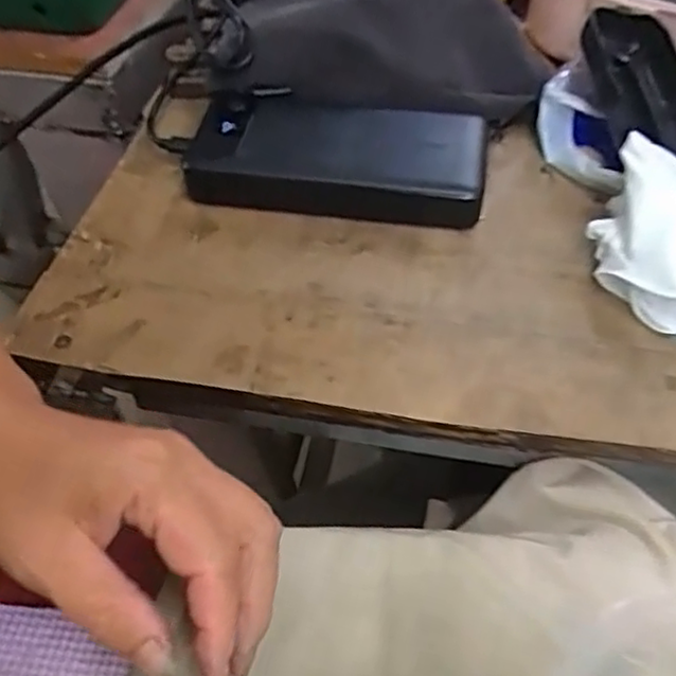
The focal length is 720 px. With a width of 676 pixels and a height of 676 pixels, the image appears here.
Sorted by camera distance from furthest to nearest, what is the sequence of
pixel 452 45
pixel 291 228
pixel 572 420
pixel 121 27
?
1. pixel 121 27
2. pixel 452 45
3. pixel 291 228
4. pixel 572 420

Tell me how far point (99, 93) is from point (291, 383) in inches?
15.00

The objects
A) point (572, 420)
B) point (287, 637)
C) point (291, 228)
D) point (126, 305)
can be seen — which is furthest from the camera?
point (291, 228)

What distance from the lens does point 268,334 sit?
0.332m

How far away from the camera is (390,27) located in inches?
16.37

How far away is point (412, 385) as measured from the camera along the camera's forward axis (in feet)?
1.016

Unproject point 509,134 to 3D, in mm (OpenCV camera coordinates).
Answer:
(99, -118, 419)

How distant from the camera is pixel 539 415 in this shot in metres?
0.297

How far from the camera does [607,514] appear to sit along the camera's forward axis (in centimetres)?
31.0

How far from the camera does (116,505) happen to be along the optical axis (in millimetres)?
231

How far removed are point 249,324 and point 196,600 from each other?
14.0 cm

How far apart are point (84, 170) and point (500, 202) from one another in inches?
17.39

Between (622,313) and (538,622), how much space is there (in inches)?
5.83

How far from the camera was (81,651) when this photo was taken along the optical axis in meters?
0.267

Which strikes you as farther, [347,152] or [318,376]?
[347,152]

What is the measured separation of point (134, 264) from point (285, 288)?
78 millimetres

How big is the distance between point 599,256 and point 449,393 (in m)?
0.108

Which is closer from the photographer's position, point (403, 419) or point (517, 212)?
point (403, 419)

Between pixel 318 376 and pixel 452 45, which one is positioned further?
pixel 452 45

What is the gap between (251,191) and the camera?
383 mm

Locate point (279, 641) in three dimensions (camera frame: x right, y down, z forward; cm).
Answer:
(-2.2, 11.1, 26.2)

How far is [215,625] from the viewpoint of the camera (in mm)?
228

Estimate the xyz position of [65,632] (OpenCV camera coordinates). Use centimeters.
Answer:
(-10.3, 11.1, 27.2)
